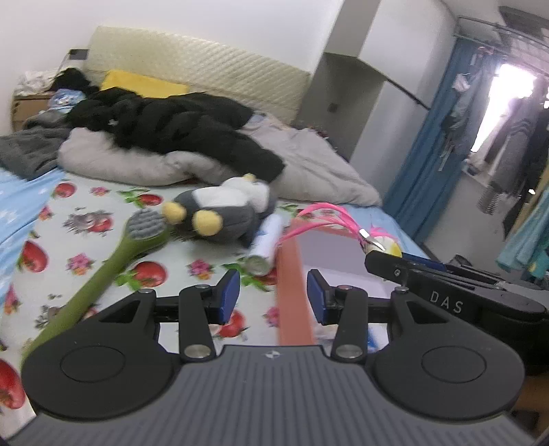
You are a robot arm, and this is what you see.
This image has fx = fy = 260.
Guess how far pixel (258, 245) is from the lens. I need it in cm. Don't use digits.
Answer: Fifty-five centimetres.
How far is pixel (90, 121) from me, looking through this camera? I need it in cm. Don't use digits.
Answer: Seventy-one centimetres.
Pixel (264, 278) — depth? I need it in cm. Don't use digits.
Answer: Fifty-five centimetres.
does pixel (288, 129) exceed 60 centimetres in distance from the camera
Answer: Yep.
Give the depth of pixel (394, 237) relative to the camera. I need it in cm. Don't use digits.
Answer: Ninety-four centimetres.
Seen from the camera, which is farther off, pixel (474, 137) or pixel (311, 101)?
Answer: Pixel (311, 101).
